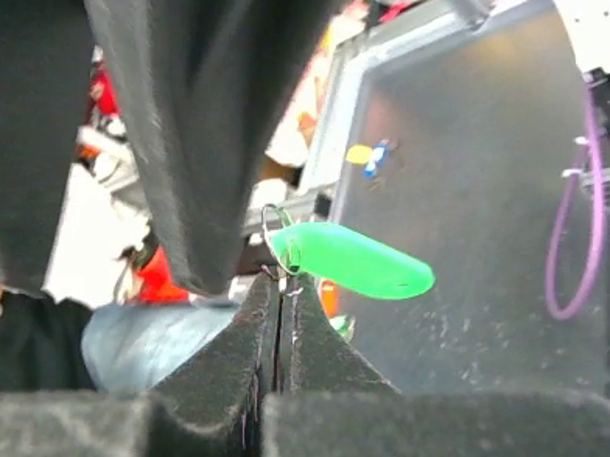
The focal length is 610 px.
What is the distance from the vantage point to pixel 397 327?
0.66m

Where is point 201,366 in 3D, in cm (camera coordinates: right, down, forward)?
(-1.5, 2.0, 9.1)

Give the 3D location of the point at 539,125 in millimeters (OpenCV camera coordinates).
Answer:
(244, -108, 628)

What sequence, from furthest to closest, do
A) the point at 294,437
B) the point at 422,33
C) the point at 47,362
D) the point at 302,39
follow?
the point at 47,362, the point at 422,33, the point at 302,39, the point at 294,437

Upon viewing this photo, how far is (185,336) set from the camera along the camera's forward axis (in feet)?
3.13

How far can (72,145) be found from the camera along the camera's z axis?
151 mm

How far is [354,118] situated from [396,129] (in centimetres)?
10.2

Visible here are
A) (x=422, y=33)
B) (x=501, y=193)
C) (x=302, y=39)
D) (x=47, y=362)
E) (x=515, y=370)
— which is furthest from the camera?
(x=47, y=362)

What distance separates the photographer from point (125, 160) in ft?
6.65

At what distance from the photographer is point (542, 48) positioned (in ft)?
2.19

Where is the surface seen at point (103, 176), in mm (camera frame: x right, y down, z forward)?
(-699, -182, 2121)

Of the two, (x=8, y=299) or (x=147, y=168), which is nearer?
(x=147, y=168)

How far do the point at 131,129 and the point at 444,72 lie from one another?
2.393 feet

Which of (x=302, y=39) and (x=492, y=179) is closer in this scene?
(x=302, y=39)

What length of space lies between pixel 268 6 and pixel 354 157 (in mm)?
718

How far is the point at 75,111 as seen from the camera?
0.500 feet

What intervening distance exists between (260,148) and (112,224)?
854 mm

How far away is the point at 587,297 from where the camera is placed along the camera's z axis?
0.52m

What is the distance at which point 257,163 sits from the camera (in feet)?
0.41

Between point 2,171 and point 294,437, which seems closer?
point 294,437

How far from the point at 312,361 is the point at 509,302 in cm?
51.8

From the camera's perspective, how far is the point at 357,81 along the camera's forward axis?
91.9 centimetres
